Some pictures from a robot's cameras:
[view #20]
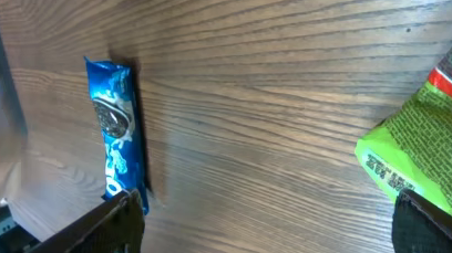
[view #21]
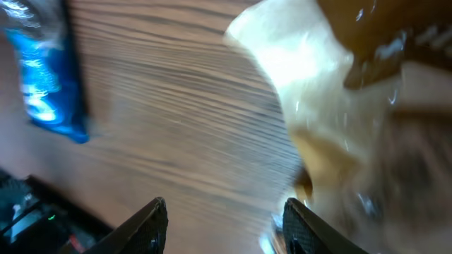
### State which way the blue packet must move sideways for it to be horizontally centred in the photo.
right

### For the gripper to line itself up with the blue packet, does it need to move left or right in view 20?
left

